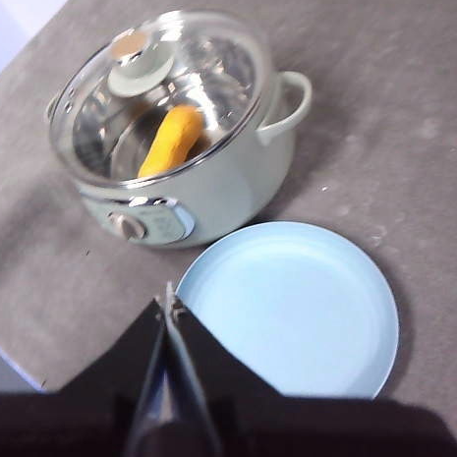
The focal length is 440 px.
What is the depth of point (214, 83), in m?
0.52
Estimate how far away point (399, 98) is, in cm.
49.9
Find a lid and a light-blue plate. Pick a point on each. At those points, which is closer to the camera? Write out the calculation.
Lid: at (199, 59), depth ≈ 50.8 cm
Light-blue plate: at (289, 295), depth ≈ 42.1 cm
Compare the depths: 42.1 < 50.8
Answer: light-blue plate
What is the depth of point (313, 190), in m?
0.48
